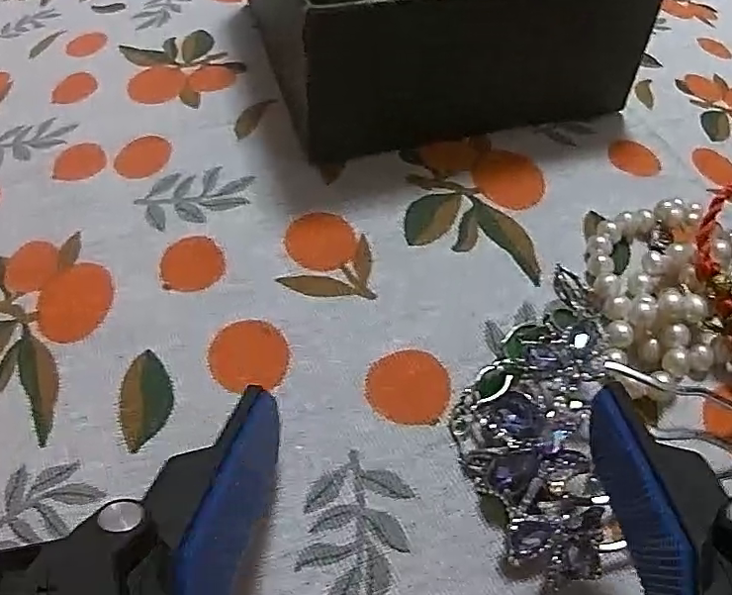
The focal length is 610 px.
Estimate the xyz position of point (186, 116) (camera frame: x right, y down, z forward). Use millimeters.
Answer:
(-67, -64, 209)

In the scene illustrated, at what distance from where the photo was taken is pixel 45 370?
0.147 metres

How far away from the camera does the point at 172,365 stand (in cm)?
15.0

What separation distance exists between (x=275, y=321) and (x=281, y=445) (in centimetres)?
3.5

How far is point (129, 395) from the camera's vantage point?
0.144 meters

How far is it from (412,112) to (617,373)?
10.2 centimetres

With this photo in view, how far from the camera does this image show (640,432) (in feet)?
0.315

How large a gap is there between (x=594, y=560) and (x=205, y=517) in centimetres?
8.1

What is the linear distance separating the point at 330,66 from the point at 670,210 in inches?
4.66

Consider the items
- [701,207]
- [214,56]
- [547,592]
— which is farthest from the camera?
[214,56]

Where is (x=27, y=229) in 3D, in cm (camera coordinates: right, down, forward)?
(-11.1, -1.9, 17.5)

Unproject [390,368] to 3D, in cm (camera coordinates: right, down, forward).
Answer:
(0.6, 1.8, 15.1)

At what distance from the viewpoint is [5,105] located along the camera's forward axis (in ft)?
0.705

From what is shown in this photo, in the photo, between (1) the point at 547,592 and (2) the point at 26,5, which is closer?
(1) the point at 547,592

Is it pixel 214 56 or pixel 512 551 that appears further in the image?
pixel 214 56

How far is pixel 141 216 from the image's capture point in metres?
0.180

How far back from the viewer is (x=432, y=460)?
0.137 m

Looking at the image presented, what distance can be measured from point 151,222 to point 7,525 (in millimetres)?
99

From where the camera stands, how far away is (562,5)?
167mm

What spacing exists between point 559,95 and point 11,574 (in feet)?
0.689

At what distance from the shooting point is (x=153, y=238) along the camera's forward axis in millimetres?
175

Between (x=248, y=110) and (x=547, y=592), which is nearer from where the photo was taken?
(x=547, y=592)

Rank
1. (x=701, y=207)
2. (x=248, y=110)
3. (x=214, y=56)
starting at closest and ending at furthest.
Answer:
1. (x=701, y=207)
2. (x=248, y=110)
3. (x=214, y=56)
